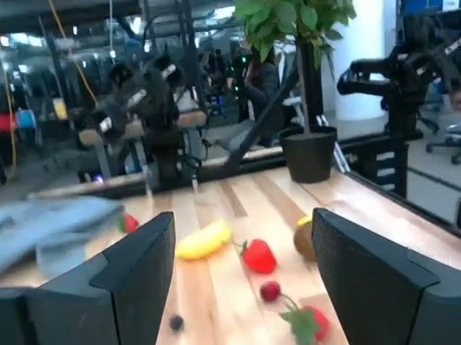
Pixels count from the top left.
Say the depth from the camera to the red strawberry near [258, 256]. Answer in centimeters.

Its depth is about 40.9 cm.

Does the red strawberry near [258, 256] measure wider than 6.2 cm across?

no

